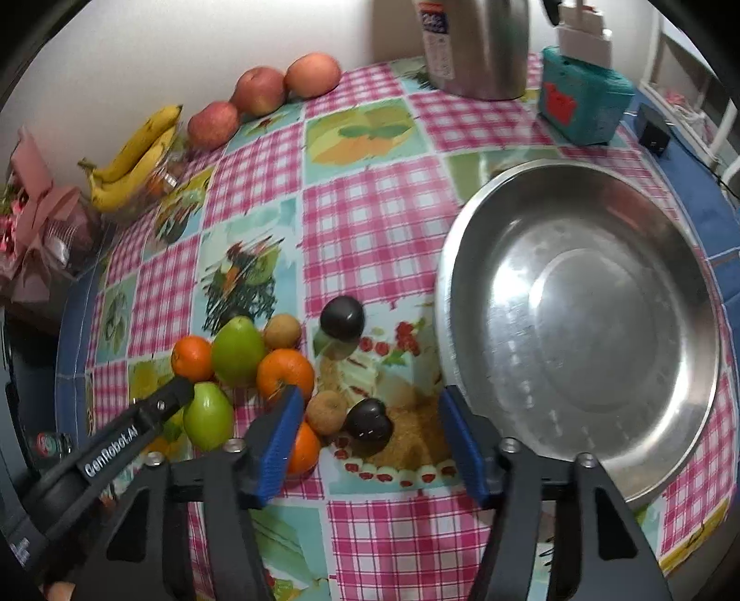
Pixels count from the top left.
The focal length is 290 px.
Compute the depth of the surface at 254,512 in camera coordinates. ~6.4 in
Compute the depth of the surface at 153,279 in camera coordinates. ~10.4 in
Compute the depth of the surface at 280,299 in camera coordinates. ~8.2 in
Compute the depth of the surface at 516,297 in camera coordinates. ~6.5 in
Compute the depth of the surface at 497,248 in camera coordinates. ~6.7 in
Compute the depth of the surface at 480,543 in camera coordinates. ~4.8 in
